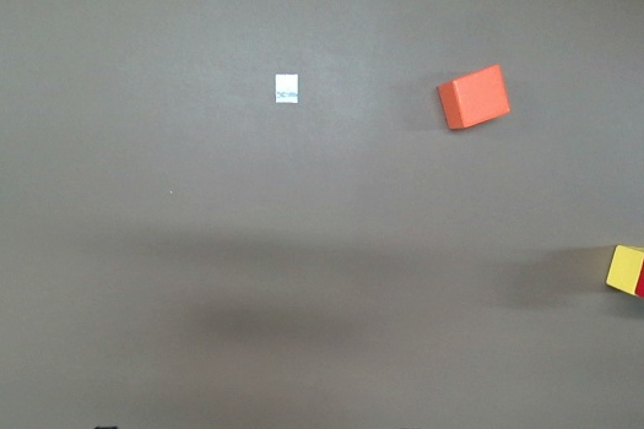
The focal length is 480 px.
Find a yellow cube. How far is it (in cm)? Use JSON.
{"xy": [629, 269], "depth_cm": 53.1}
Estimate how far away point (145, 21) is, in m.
0.491
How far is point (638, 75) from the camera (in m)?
0.509
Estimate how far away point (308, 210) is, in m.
0.538
